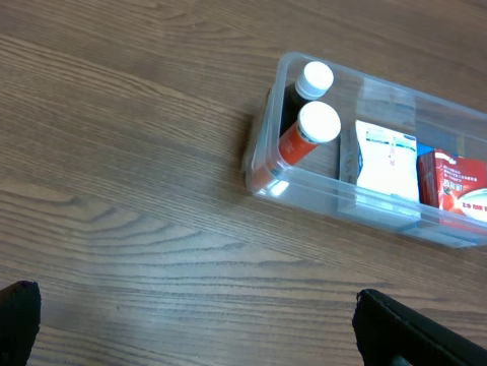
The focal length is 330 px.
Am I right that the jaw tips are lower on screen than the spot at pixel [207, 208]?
Yes

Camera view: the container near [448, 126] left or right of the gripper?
Right

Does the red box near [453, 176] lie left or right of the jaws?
Right

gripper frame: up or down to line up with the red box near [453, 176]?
Down

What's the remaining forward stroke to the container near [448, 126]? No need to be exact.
29cm

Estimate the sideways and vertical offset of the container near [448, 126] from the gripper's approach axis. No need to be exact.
Right 29cm, down 3cm

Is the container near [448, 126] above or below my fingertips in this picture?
Above

